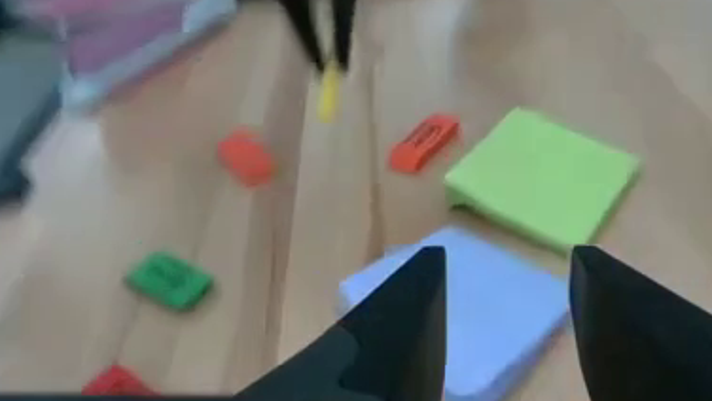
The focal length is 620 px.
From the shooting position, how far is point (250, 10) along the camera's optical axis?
0.56 meters

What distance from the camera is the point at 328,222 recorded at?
12.64 inches

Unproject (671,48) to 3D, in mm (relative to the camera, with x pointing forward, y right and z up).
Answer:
(383, 213, 103)

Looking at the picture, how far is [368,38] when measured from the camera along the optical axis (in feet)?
1.55

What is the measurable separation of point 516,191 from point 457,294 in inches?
2.54

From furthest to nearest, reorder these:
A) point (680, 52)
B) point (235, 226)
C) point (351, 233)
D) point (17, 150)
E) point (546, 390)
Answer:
1. point (17, 150)
2. point (680, 52)
3. point (235, 226)
4. point (351, 233)
5. point (546, 390)

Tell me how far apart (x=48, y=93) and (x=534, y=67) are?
0.36 m

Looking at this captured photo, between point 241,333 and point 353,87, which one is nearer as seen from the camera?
point 241,333

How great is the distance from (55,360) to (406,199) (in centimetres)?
17.2

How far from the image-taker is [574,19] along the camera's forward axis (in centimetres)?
43.8

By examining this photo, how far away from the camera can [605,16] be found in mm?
432

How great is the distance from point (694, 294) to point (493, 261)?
0.09 metres

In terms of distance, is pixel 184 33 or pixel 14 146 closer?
pixel 14 146

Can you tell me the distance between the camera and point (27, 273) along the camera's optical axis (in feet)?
1.11

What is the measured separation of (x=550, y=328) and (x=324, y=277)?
0.11 metres

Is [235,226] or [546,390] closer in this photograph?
[546,390]

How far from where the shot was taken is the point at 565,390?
222mm

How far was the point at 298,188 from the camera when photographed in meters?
0.35

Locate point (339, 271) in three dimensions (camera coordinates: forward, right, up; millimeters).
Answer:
(293, -6, -33)

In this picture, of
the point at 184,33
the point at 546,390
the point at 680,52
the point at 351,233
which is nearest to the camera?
the point at 546,390

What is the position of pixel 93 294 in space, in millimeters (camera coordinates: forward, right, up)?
(316, -123, -44)

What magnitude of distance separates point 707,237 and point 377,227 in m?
0.16

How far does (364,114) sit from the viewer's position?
15.40 inches
